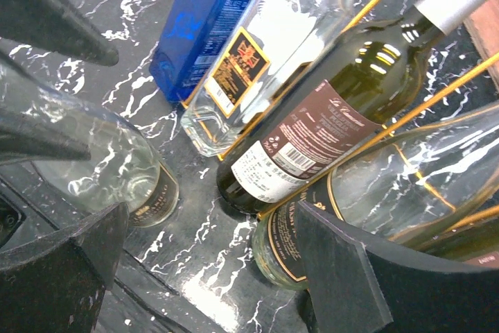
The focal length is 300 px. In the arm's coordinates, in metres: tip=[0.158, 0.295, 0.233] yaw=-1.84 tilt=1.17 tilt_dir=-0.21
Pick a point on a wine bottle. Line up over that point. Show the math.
Wine bottle: at (359, 86)
Where the gripper would land: (229, 236)
Offset right in the picture ≈ 0.105 m
Offset up in the picture ≈ 0.088 m
Picture right, in the arm's axes = (cos(yaw), sin(yaw)) = (cos(-1.84), sin(-1.84)) = (-0.266, -0.964)
Picture up, in the arm's axes = (-sin(yaw), cos(yaw)) = (0.964, -0.266)
Move = offset right × picture right + offset up × picture up = 0.105 × (-0.266, -0.964) + 0.088 × (0.964, -0.266) = (0.057, -0.125) m
Target = tip + move = (0.158, 0.295) + (0.057, -0.125) = (0.215, 0.170) m
Length of the move = √(0.057² + (-0.125)²) = 0.137 m
Already lined up (within 0.02 m)? 0.137 ≥ 0.02, so no
